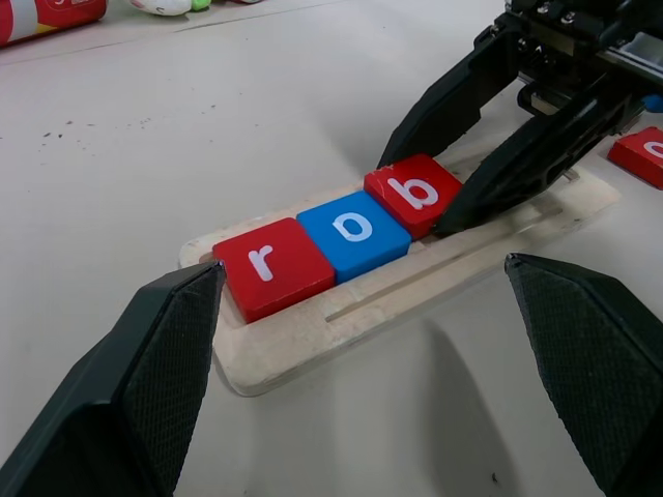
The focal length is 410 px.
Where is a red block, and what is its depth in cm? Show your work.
Position in the image: (277, 268)
Edge pixels: (229, 285), (316, 247)
Apparent span = sqrt((316 - 229)^2 + (285 - 247)^2) = 95 px
Real span ≈ 3.1 cm
Depth = focal length * real span / apparent span = 410 * 3.1 / 95 = 13.4 cm
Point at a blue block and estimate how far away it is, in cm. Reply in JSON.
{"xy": [367, 238], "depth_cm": 14.2}
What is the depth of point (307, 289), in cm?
13.0
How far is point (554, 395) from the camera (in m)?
0.083
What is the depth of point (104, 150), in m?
0.194
